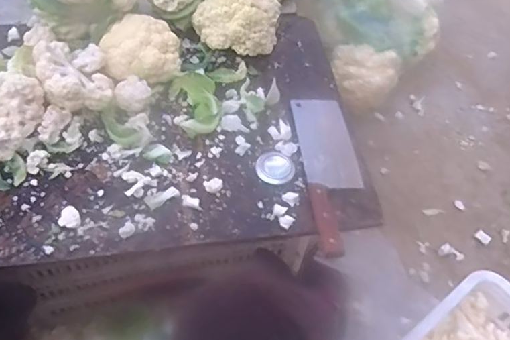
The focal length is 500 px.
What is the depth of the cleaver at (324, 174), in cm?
80.1
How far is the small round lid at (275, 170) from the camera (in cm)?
80.2
